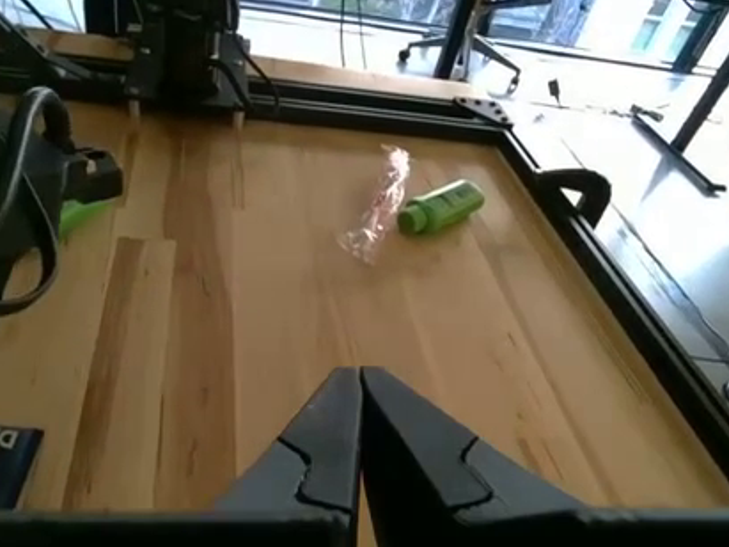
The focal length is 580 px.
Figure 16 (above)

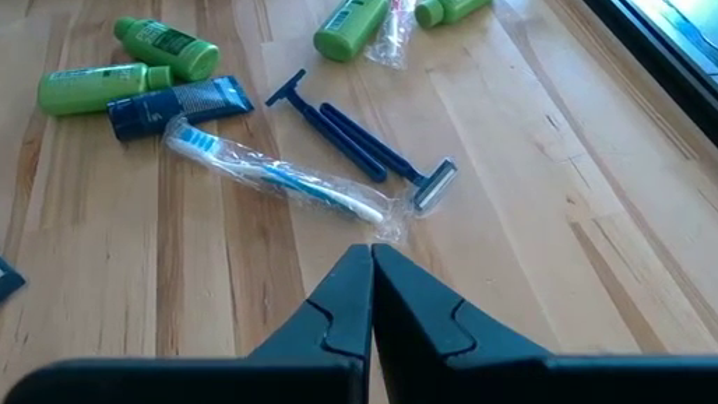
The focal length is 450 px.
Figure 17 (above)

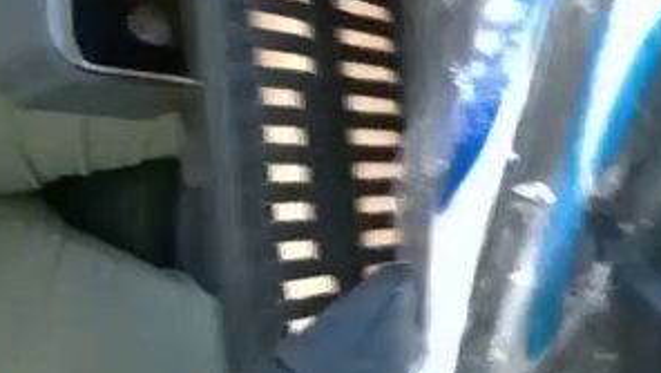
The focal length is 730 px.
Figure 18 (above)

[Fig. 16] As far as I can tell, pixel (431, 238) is 20.8 inches from the camera.
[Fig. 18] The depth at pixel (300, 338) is 3.1 inches.
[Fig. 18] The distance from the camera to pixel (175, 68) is 6.6 inches.
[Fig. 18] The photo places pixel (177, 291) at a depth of 22.8 inches.
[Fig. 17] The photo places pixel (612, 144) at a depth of 13.5 inches.
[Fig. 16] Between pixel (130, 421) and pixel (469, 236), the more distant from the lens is pixel (469, 236).
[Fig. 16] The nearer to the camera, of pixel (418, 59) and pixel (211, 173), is pixel (211, 173).
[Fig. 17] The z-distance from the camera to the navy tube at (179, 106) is 12.8 inches.
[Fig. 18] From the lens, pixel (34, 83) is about 6.1 inches away.
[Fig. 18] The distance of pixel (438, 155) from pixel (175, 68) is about 3.6 inches.
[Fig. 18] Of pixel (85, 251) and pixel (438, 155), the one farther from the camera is pixel (85, 251).
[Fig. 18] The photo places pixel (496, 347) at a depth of 3.8 inches.
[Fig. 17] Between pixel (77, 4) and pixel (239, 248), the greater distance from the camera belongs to pixel (77, 4).
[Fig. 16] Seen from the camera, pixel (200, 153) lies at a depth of 21.6 inches.
